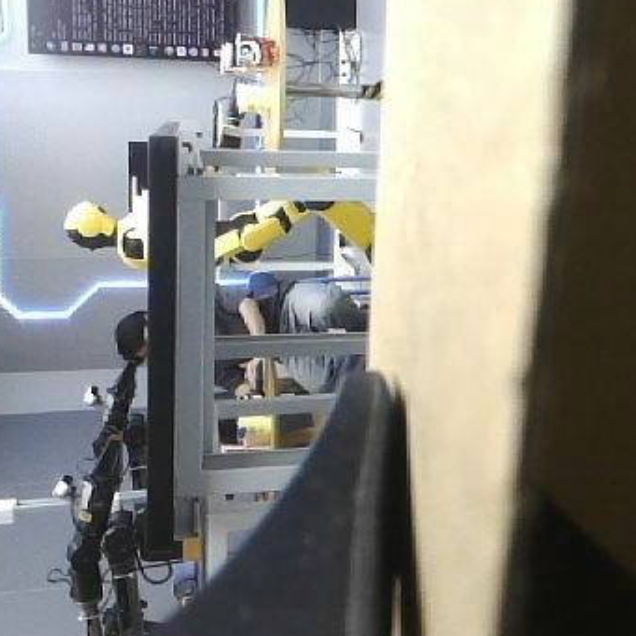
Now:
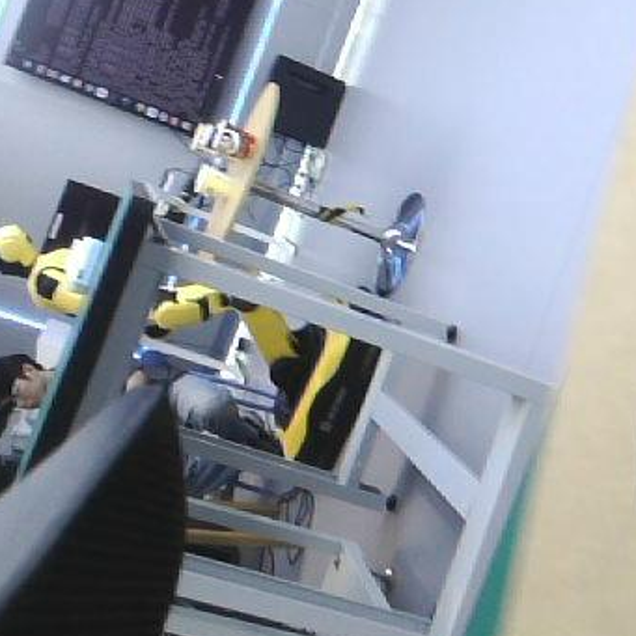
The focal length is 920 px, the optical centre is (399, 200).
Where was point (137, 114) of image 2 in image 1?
[168, 58]
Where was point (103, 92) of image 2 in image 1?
[129, 48]
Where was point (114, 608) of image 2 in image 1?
on the gripper
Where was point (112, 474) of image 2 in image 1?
on the gripper
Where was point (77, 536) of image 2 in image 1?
on the gripper
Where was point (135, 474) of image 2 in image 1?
on the gripper
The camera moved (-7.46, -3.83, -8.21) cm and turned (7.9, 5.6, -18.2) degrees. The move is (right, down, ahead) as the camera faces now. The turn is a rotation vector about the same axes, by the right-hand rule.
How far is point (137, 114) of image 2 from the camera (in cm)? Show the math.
In image 1: (168, 58)
Lens distortion: small
With the camera's turn undone = (168, 58) rotated by (-7.9, -5.6, 18.2) degrees = (113, 102)
Disparity in x = 113 − 137 = -24 px
Pixels from centre = 113 − 399 = -286 px
Depth = (focal length × move right − pixels from centre × move ahead) ÷ disparity = (920 × (-7.46) − (-286) × (-8.21)) ÷ (-24) = (-6863.2 − 2348.06) ÷ (-24) = -9211.26 ÷ (-24) = 383.8 cm
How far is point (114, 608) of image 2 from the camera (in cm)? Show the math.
In image 1: it moves with the camera, so can't triangulate
Depth ≈ 9.6 cm
